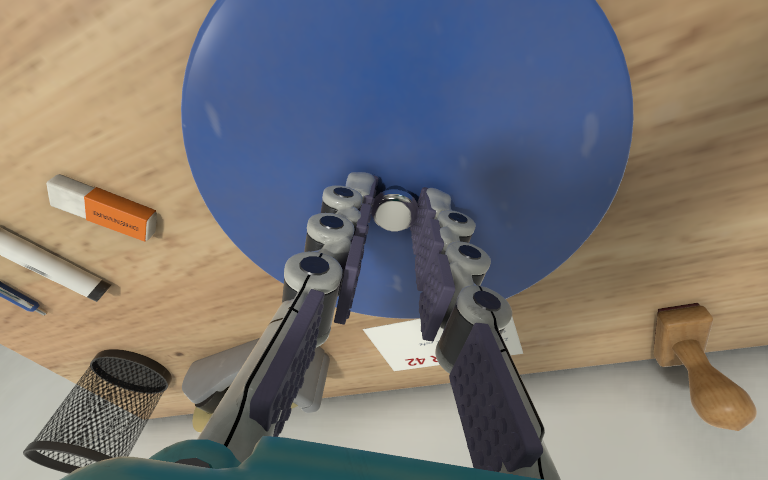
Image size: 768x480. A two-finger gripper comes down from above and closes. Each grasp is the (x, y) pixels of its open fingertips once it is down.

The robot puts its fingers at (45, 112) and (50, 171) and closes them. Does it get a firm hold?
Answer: No

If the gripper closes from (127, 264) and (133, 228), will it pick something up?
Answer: No

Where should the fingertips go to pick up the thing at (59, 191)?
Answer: [[117, 172], [124, 242]]

